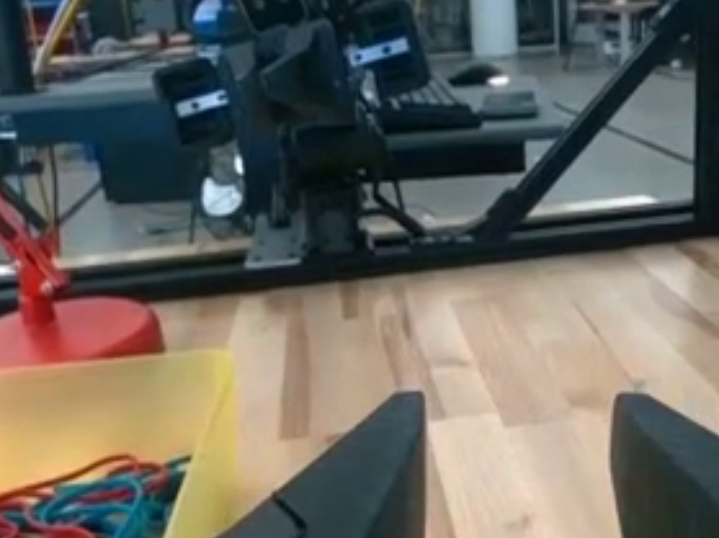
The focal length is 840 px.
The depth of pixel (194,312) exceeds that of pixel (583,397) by 5.3in.
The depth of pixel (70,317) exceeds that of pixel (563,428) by 5.5in.
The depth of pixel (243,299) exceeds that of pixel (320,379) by 3.9in.
